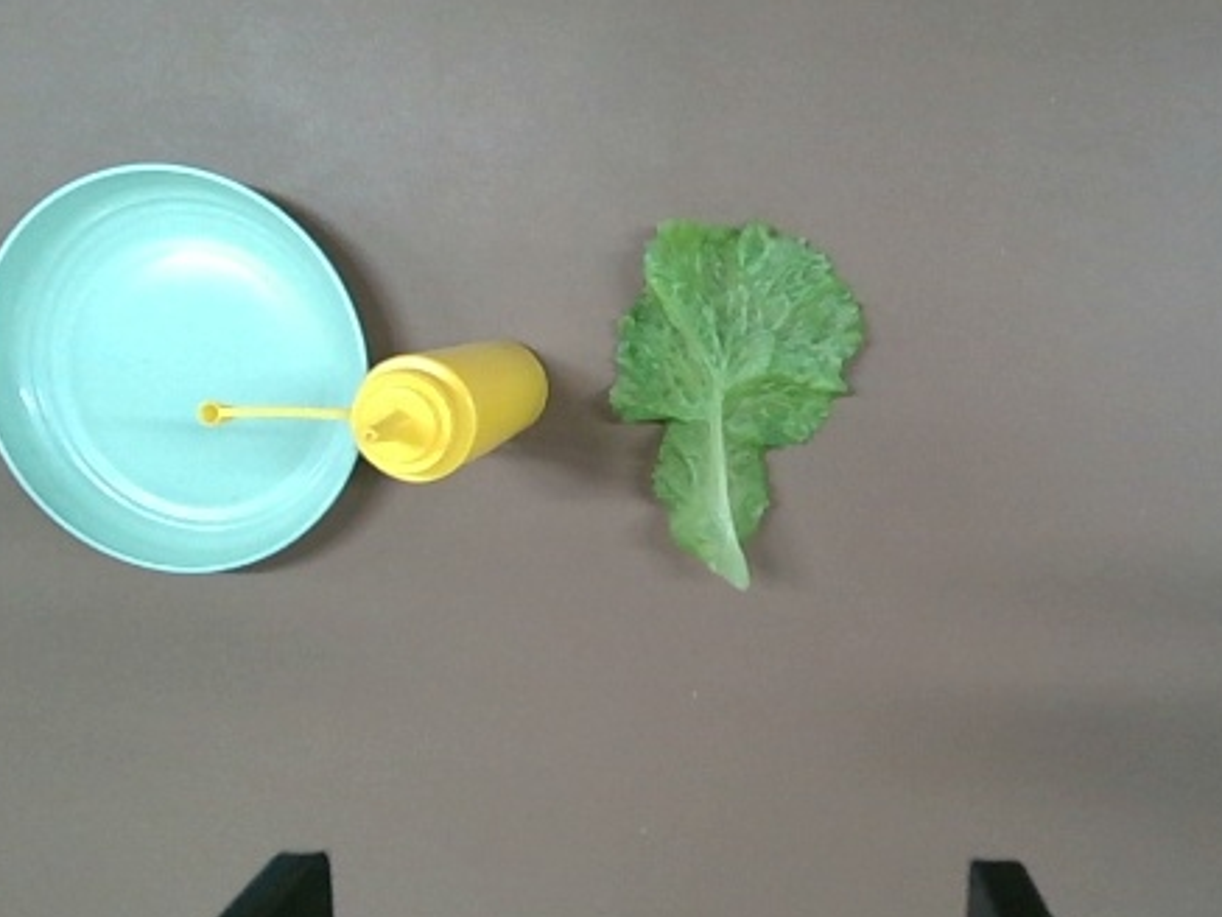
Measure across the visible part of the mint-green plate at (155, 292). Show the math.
Real size ≈ 19.7 cm
Edge pixels: (170, 166), (170, 568)
Apparent size = 568 - 166 = 402 px
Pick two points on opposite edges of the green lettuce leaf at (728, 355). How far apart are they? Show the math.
Real size ≈ 13.7 cm
Edge pixels: (658, 493), (788, 239)
Apparent size = sqrt((788 - 658)^2 + (493 - 239)^2) = 285 px
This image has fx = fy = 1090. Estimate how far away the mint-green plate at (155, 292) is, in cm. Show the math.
Depth = focal length * real size / apparent size = 1090 * 19.7 / 402 = 53.4 cm
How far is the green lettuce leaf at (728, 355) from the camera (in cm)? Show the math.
Depth = focal length * real size / apparent size = 1090 * 13.7 / 285 = 52.4 cm
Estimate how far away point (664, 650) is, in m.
0.561
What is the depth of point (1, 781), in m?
0.597
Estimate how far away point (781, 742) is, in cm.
56.7
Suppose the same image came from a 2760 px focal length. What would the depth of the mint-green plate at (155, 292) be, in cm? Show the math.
Depth = focal length * real size / apparent size = 2760 * 19.7 / 402 = 135.3 cm
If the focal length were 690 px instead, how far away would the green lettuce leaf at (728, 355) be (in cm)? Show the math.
Depth = focal length * real size / apparent size = 690 * 13.7 / 285 = 33.2 cm
